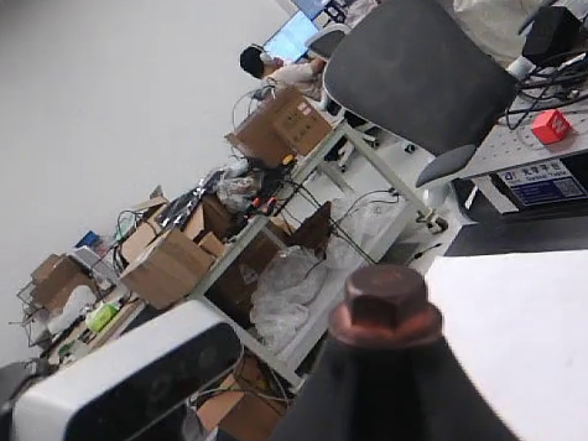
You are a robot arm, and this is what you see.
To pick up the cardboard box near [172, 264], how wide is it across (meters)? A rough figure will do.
0.3
